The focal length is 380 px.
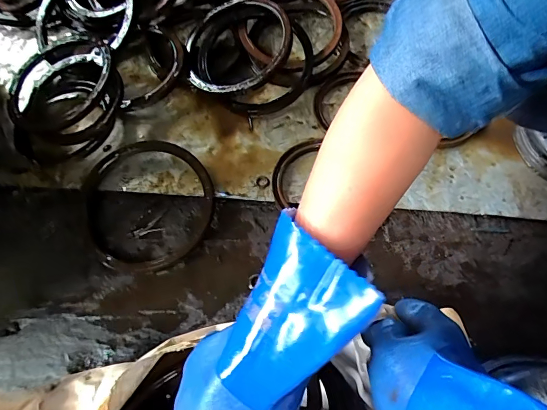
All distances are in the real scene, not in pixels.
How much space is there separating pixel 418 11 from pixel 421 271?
0.39 m

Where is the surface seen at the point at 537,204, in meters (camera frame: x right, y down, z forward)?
(0.413, -0.001, 0.549)

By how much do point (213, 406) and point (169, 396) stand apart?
24.3 centimetres

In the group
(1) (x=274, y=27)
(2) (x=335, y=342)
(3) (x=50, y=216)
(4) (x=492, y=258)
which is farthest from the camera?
(1) (x=274, y=27)

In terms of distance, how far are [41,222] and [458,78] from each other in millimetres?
633

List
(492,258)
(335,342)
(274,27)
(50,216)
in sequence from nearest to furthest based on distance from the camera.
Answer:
(335,342) < (492,258) < (50,216) < (274,27)

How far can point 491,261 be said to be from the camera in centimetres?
52.6

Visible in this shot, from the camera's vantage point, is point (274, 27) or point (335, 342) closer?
point (335, 342)

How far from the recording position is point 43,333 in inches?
22.09

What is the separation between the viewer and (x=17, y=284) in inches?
24.14

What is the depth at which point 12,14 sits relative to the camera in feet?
2.57

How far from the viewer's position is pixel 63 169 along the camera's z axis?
63.0 centimetres

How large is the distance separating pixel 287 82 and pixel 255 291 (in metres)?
0.48

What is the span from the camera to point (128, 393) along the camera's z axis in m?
0.41

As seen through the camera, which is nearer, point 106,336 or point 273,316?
point 273,316

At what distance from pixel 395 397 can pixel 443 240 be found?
1.046 ft

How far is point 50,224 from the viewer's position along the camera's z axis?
0.63m

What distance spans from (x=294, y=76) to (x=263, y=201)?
0.23m

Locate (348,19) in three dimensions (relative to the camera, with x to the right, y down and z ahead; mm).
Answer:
(146, -358, 716)

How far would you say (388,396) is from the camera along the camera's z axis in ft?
0.97

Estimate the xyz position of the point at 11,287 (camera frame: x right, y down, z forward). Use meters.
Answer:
(-0.381, 0.122, 0.612)

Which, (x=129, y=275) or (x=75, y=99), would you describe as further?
(x=75, y=99)

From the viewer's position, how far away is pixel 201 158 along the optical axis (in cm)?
61.7
